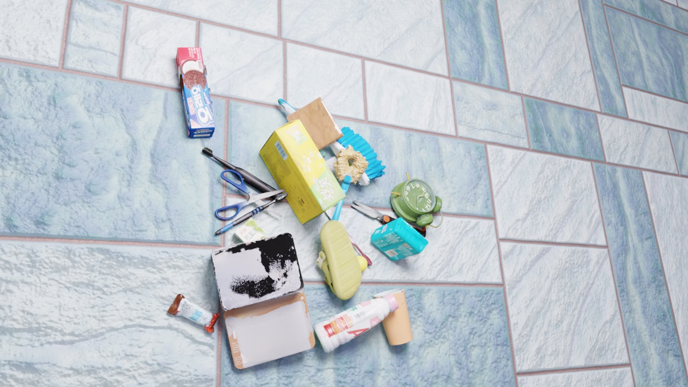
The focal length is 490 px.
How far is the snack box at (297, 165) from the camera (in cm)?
114.2
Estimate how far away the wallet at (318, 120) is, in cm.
120.8
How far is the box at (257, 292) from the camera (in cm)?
104.4
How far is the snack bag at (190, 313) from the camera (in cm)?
102.2
